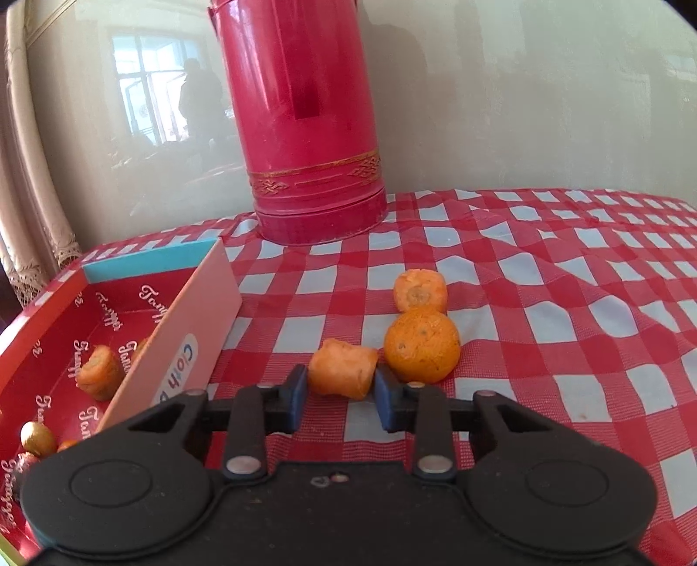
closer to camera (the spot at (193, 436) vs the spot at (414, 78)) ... The spot at (193, 436).
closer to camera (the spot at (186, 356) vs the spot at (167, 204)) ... The spot at (186, 356).
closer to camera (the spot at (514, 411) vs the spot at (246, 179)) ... The spot at (514, 411).
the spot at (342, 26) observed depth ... 9 inches.
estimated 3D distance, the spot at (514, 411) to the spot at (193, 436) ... 3 inches.
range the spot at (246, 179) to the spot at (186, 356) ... 14 inches.
